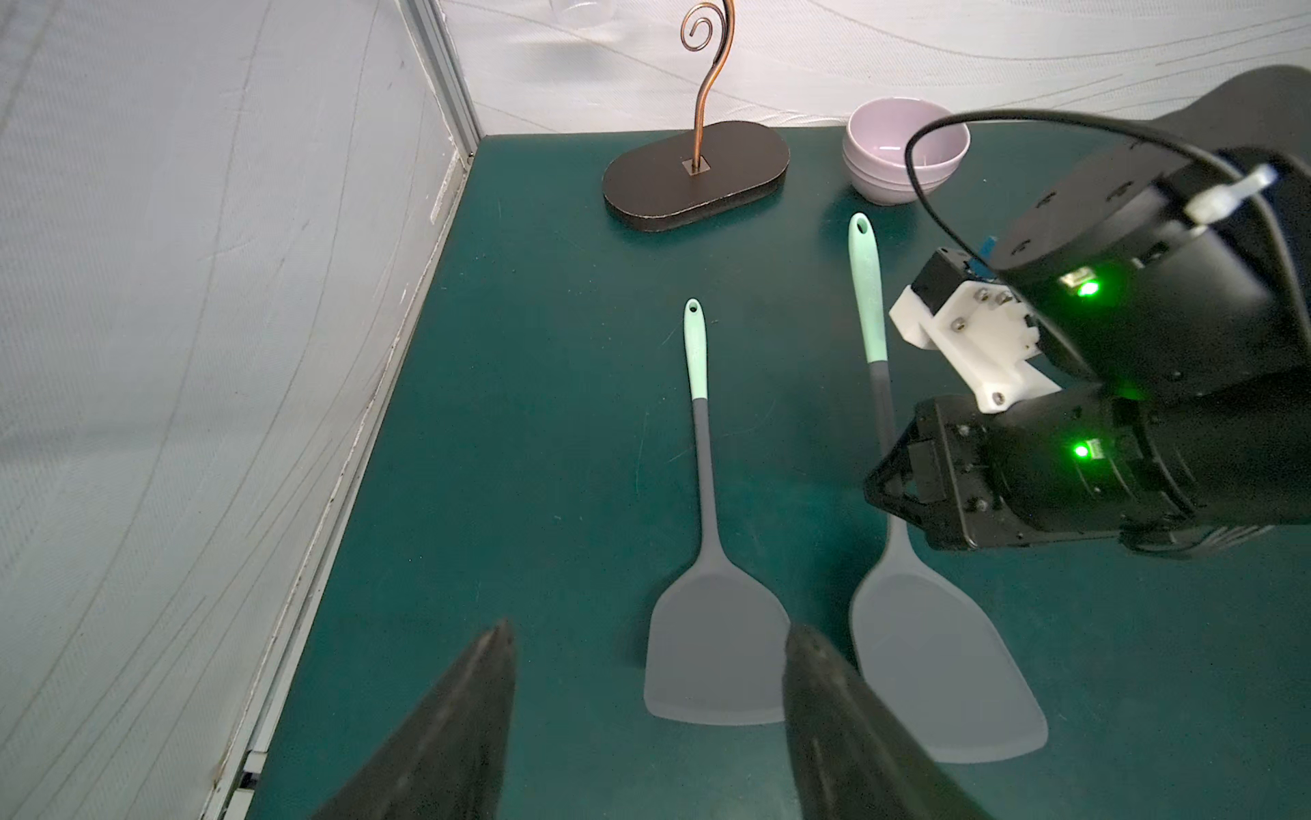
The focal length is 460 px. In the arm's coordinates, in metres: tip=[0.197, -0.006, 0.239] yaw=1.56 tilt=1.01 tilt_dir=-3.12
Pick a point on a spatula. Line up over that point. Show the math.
Spatula: at (717, 641)
Going straight down, the gripper lands at: (673, 681)
Error right in the picture ≈ 0.029 m
Error up in the picture ≈ 0.020 m
Picture right, in the arm's axes = (cos(yaw), sin(yaw)) = (cos(1.56), sin(1.56)) = (0.011, 1.000)
Picture up, in the arm's axes = (-sin(yaw), cos(yaw)) = (-1.000, 0.011)
Move = error right × picture right + error up × picture up = 0.029 × (0.011, 1.000) + 0.020 × (-1.000, 0.011) = (-0.020, 0.029) m
Target = tip + move = (0.197, -0.006) + (-0.020, 0.029) = (0.177, 0.023) m
Distance to move = √((-0.020)² + 0.029²) = 0.035 m
Already lined up (within 0.02 m)? 0.035 ≥ 0.02, so no
